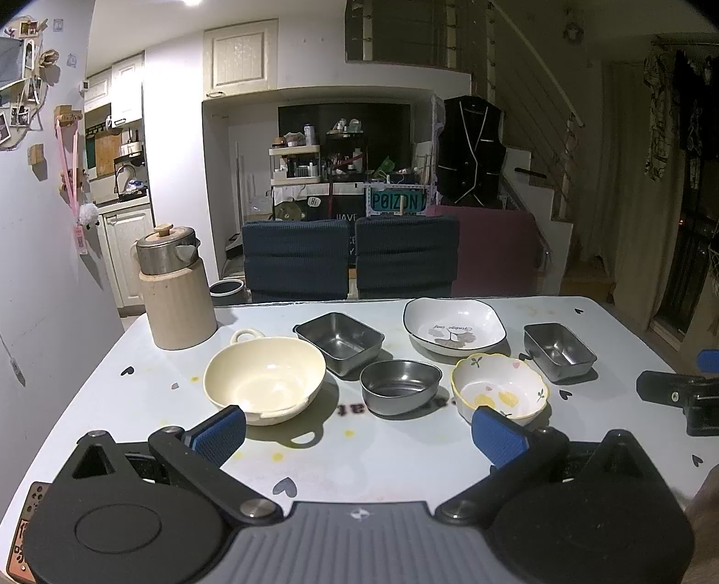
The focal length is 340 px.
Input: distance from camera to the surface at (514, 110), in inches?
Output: Roughly 75 inches from the viewpoint.
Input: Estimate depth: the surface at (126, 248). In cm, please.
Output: The camera is 211 centimeters from the surface at (126, 248).
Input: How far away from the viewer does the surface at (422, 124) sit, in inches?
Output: About 85 inches from the camera.
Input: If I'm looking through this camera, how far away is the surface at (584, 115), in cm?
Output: Its depth is about 210 centimeters.
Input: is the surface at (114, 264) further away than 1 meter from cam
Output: Yep
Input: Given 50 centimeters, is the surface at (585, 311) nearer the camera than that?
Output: Nope
